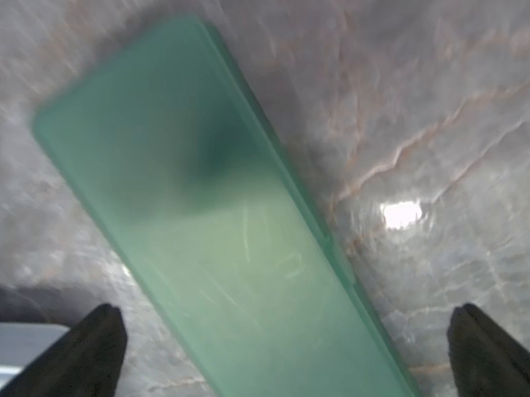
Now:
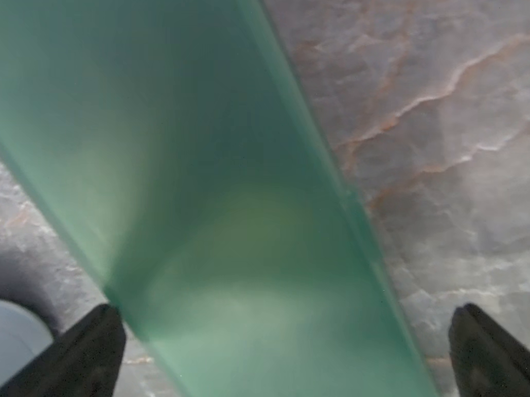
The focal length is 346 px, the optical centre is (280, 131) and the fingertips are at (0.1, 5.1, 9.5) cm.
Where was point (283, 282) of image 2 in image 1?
[290, 308]
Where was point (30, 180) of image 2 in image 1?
[118, 244]
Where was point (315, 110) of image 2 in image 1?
[303, 181]
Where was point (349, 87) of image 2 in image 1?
[325, 164]
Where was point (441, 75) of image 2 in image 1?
[387, 153]
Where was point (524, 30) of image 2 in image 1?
[438, 121]
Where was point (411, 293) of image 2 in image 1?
[389, 313]
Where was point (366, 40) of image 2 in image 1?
[334, 134]
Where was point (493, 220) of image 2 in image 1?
[440, 252]
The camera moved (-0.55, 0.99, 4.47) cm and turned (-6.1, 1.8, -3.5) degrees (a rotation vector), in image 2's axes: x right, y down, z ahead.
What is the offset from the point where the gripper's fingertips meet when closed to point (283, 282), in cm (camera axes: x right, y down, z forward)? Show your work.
Match in image 1: (290, 308)
Lens distortion: small, but non-square pixels can throw off triangulation
Depth ≈ 10.9 cm
Right of the camera ≈ 0.1 cm
Down from the camera ≈ 4.4 cm
From the fingertips = (right, down, depth) − fingertips = (0.1, 4.4, 10.9) − (0.1, 5.1, 9.5) = (0.0, -0.7, 1.4) cm
Between the fingers? no
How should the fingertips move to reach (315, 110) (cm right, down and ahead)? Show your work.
Match in image 1: (303, 181)
Lens distortion: small, but non-square pixels can throw off triangulation
Depth ≈ 9.8 cm
Right of the camera = (x − centre x) × depth ÷ focal length = (315 − 280) × 9.8 ÷ 346 = 1.0 cm
Down from the camera = (y − centre y) × depth ÷ focal length = (110 − 131) × 9.8 ÷ 346 = -0.6 cm
From the fingertips = (right, down, depth) − fingertips = (1.0, -0.6, 9.8) − (0.1, 5.1, 9.5) = (0.9, -5.7, 0.3) cm
Between the fingers? no
